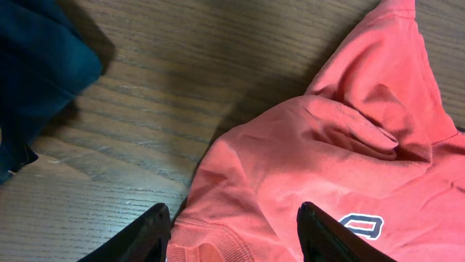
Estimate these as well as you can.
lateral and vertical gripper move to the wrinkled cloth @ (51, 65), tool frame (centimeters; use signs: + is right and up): (-9.7, 4.9)
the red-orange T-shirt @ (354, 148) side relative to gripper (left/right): right
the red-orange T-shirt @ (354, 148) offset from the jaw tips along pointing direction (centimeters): 6.5
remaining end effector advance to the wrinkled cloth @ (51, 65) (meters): 0.057
